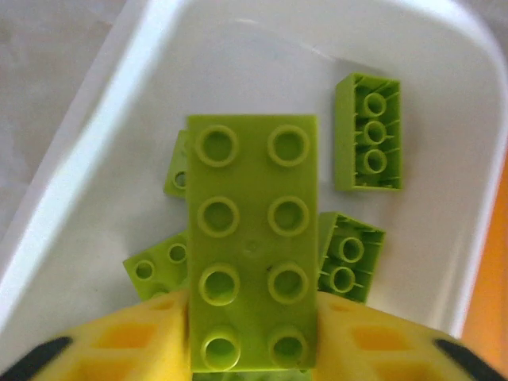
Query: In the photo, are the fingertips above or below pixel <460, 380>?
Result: Above.
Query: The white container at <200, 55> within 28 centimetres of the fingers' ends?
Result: Yes.
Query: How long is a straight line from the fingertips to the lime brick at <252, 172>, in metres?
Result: 0.043 metres.
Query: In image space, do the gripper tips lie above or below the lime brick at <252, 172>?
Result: Below.
